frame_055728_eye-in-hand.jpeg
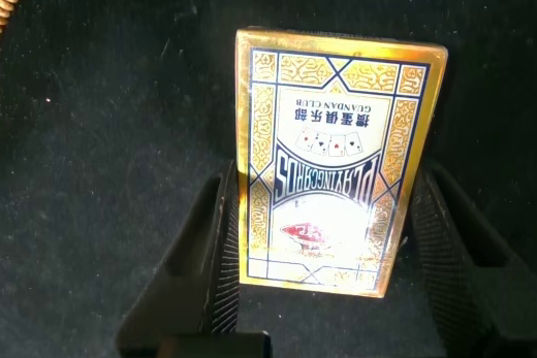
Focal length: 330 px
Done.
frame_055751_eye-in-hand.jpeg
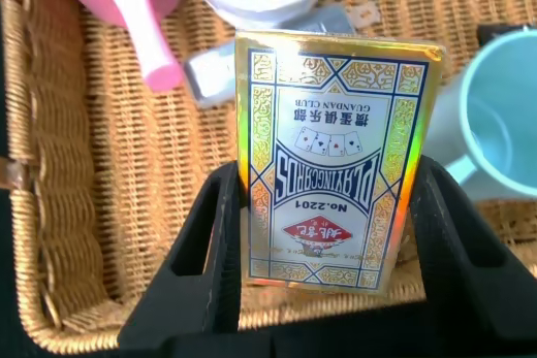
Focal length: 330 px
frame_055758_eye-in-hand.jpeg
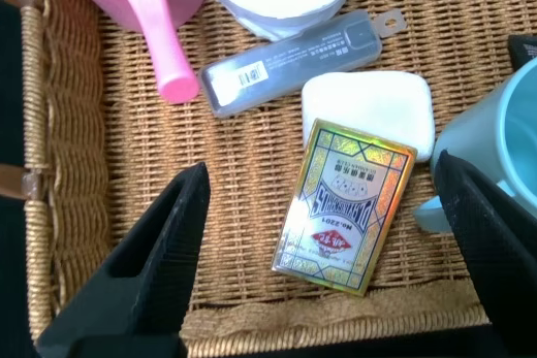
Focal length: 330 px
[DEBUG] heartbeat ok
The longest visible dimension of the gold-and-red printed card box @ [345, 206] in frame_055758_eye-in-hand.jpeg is 3.9 in.
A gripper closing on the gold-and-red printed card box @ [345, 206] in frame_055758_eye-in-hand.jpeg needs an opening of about 2.5 in.
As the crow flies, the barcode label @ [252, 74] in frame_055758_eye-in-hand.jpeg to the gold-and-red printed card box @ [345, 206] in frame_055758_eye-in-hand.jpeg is 4.3 in.
